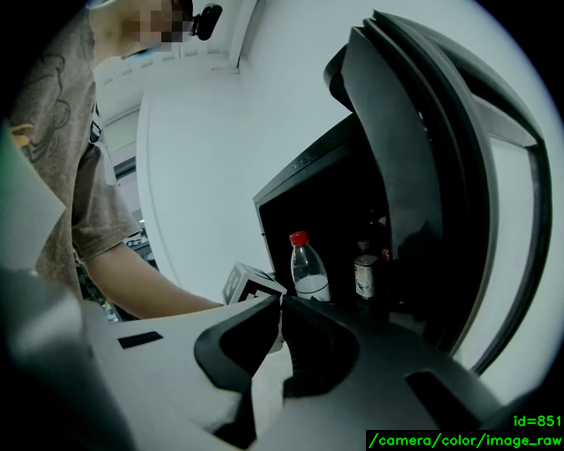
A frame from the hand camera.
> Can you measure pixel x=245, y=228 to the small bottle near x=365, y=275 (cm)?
84.8
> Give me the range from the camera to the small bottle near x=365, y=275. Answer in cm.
32.9
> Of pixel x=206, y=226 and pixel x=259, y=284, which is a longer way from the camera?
pixel x=206, y=226
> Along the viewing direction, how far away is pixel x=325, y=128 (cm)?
51.8
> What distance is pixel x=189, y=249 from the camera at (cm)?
82.9
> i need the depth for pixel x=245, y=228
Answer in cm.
99.2
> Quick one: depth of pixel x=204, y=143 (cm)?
86.1
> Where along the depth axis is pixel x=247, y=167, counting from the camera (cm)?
99.4
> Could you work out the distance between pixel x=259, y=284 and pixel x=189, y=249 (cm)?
91.7
